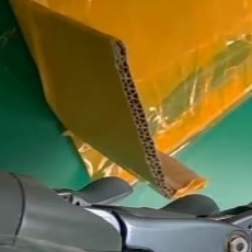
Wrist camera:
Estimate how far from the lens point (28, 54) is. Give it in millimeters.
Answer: 322
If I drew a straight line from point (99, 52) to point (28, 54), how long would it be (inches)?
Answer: 3
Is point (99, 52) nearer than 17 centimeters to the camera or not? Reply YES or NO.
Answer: NO
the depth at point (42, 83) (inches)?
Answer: 13
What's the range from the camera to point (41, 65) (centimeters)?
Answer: 31
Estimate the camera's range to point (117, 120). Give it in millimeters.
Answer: 273
